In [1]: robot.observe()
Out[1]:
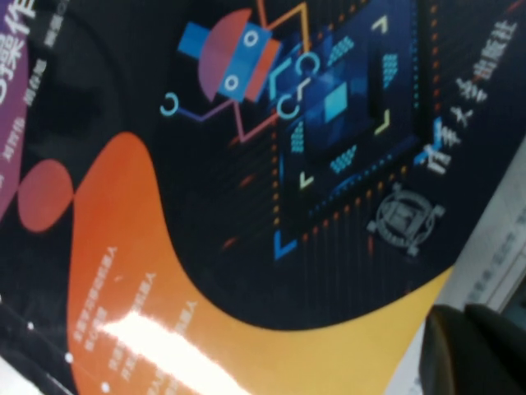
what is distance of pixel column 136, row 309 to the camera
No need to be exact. 18 cm.
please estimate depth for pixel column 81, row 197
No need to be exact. 19 cm.
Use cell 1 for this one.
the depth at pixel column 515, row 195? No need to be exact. 13 cm.
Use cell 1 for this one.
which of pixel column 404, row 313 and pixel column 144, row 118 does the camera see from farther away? Pixel column 144, row 118.
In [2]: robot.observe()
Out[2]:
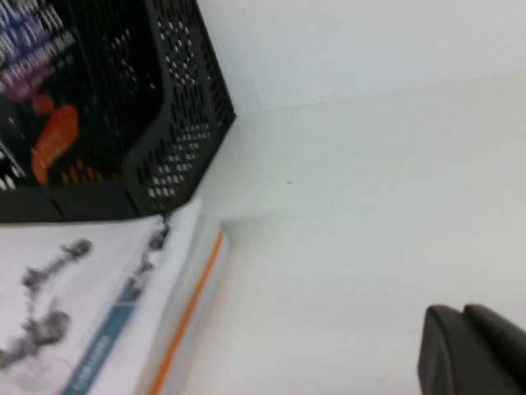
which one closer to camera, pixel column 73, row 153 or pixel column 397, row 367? Pixel column 397, row 367.
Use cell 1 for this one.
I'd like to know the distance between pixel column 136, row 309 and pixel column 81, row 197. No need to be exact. 5 cm.
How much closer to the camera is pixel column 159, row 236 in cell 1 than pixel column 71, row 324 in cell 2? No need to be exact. 20 cm.
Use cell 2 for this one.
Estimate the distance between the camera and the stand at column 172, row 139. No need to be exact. 51 cm.
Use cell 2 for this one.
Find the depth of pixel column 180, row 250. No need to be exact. 39 cm.
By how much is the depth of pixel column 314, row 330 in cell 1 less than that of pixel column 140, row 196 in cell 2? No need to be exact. 30 cm.
